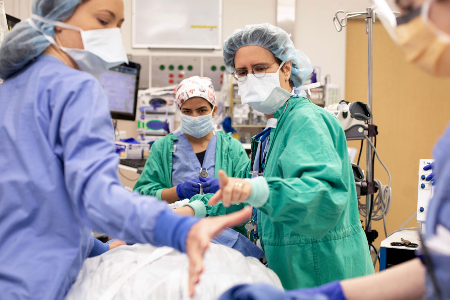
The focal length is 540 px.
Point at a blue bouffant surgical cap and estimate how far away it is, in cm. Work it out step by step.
Location: (271, 44)
Edges: (230, 35), (310, 63)
Span in the image = √((310 − 230)² + (63 − 35)²) = 85 px
True span ≈ 29.3 cm
Distance from the camera = focal length × true span ÷ span in the image = 540 × 29.3 ÷ 85 = 186.1 cm
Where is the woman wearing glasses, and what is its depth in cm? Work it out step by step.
Location: (293, 167)
Edges: (253, 25), (325, 282)
Span in the image = √((325 − 253)² + (282 − 25)²) = 267 px
True span ≈ 81.2 cm
Distance from the camera = focal length × true span ÷ span in the image = 540 × 81.2 ÷ 267 = 164.2 cm
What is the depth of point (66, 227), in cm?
122.7
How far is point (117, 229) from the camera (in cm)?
115.5
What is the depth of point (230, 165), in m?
2.602
